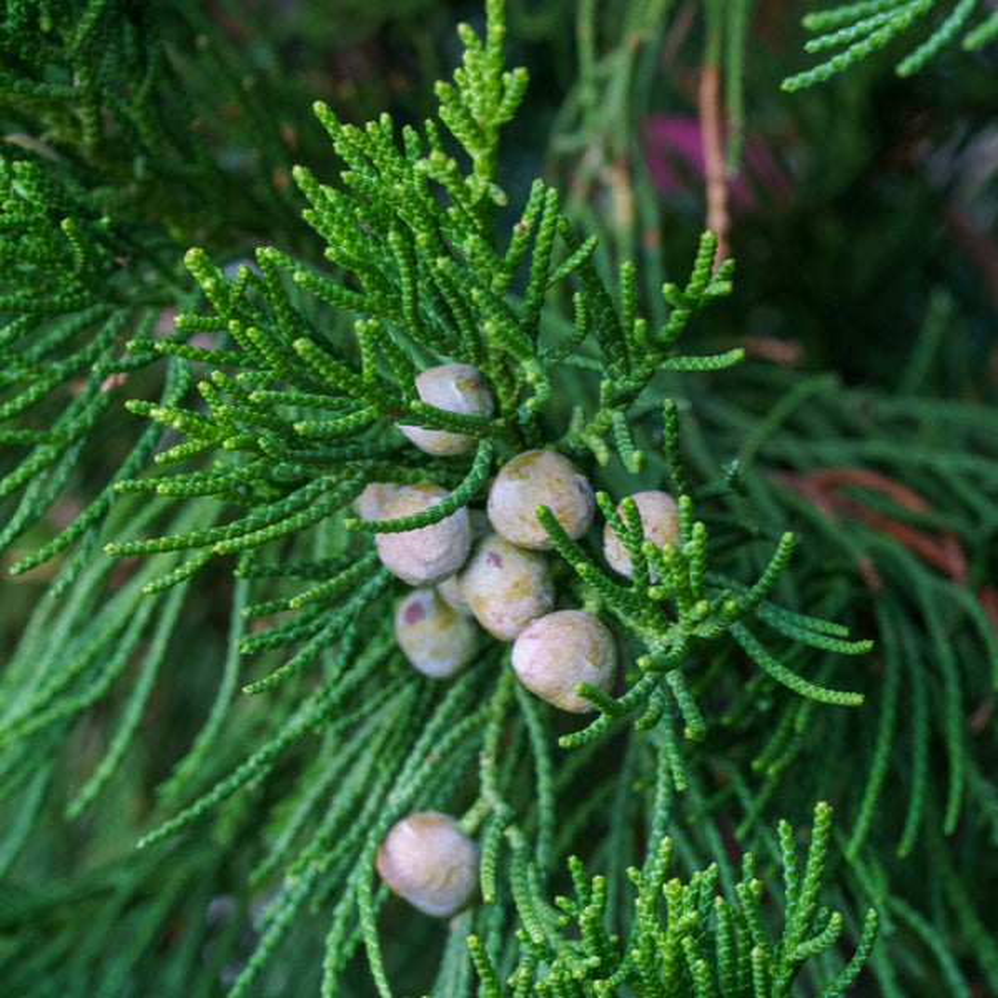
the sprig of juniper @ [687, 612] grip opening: 2 centimetres
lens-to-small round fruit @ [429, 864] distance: 12 centimetres
